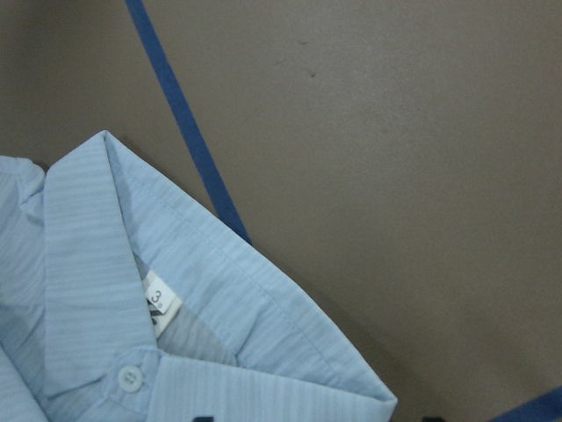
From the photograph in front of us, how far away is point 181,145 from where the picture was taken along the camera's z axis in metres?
0.227

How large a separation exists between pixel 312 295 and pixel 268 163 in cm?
7.2

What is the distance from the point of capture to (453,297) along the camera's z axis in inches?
7.09

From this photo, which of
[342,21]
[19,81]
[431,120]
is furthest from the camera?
[19,81]

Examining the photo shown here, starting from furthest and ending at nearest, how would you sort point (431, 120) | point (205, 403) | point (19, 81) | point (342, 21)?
1. point (19, 81)
2. point (342, 21)
3. point (431, 120)
4. point (205, 403)

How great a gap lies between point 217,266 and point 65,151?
121mm

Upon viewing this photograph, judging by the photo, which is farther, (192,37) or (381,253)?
(192,37)

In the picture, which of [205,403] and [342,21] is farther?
[342,21]

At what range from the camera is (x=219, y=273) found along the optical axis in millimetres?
201

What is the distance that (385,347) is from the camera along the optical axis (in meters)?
0.180

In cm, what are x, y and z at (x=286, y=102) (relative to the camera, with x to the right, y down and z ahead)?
(0.2, -5.9, 22.2)

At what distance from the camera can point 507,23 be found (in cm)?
21.1

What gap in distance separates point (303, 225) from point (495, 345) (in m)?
0.098

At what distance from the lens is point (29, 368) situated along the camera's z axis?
20.6cm

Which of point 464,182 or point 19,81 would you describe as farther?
point 19,81

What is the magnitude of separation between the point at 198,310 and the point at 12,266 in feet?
0.371

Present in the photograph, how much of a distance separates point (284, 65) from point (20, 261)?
0.601ft

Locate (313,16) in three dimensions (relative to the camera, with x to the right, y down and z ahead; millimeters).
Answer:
(18, -111, 233)

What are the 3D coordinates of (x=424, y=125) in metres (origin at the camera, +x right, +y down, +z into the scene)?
(0.072, -0.042, 0.204)

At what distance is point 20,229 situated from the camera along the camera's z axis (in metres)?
0.231

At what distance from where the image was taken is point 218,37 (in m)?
0.241

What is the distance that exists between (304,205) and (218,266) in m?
0.053

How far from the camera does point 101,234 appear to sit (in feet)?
0.716
